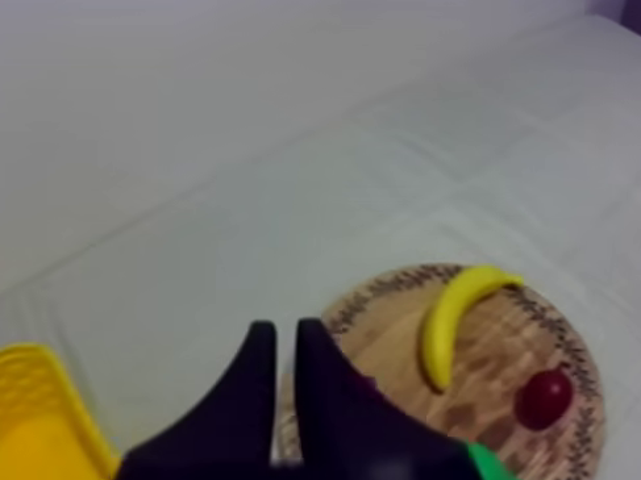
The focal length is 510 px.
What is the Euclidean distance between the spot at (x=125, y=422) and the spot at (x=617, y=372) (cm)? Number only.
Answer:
52.3
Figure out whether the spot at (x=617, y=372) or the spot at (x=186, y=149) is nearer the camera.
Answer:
spot at (x=617, y=372)
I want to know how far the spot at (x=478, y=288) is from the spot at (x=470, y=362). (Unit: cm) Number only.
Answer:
7.9
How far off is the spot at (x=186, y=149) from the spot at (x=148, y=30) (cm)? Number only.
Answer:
17.6
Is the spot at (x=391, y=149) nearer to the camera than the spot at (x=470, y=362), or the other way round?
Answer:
spot at (x=470, y=362)
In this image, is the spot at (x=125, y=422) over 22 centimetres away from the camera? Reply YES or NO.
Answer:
YES.
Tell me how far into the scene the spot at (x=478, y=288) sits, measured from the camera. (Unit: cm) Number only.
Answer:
52.2
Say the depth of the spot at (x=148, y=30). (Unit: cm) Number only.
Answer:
52.7
